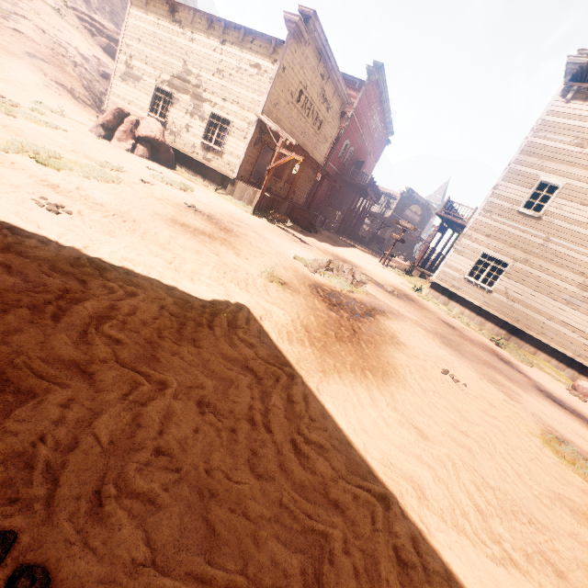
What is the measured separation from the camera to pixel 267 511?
1815 millimetres

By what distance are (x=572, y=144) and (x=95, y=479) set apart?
19.2 meters

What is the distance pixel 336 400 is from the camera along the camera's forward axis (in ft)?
10.7

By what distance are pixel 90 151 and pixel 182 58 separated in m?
9.32

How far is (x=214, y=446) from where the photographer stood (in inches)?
80.2

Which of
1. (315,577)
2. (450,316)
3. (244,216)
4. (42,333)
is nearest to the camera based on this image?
(315,577)

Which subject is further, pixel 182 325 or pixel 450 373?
pixel 450 373

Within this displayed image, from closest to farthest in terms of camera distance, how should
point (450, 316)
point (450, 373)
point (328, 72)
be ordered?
point (450, 373)
point (450, 316)
point (328, 72)

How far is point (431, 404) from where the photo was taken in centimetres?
422

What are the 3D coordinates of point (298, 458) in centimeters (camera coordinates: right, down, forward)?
(3, 129, 230)

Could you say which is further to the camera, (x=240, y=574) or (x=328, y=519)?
(x=328, y=519)

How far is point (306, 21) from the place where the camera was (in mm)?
13320

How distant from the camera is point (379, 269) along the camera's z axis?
17.4 m

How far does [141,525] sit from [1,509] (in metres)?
0.59

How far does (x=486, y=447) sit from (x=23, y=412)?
188 inches

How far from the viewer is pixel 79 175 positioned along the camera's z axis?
6578 millimetres

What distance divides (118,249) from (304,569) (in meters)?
4.04

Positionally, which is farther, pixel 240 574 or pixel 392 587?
pixel 392 587

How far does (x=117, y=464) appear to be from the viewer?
5.53 feet

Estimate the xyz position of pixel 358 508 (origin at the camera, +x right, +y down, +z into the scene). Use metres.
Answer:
(0.47, 1.56, 2.14)

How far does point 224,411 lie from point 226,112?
1604 centimetres

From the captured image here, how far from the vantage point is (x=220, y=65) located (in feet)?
47.3

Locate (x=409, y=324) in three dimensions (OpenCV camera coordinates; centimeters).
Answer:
(308, 82, 786)
